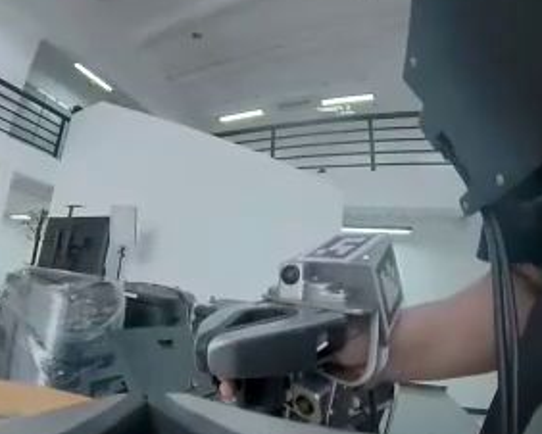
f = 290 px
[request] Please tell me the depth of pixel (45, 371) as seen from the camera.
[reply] 125.2 centimetres
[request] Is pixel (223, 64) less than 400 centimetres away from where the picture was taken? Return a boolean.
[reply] false
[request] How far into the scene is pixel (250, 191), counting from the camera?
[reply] 373.2 centimetres
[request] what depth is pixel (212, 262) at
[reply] 358.8 centimetres
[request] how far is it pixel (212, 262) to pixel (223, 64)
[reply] 694.7 centimetres
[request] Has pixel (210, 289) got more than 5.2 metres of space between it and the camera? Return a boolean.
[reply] false
